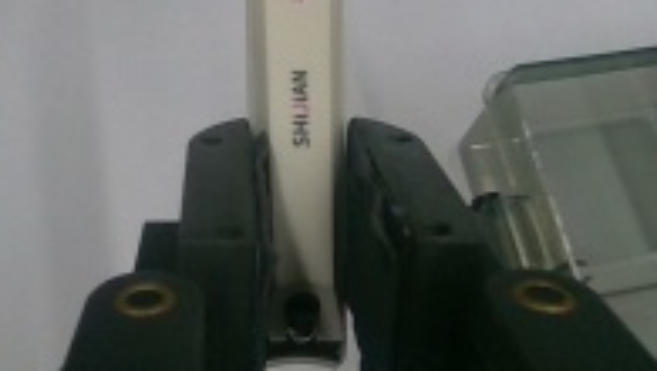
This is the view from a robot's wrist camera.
In this photo, of the spot at (618, 241) and the stick located at (294, 48), the more distant one is the spot at (618, 241).
Seen from the camera, the spot at (62, 25) lies at a depth of 8.2 inches.
The spot at (544, 308) has a depth from the camera of 2.8 inches.
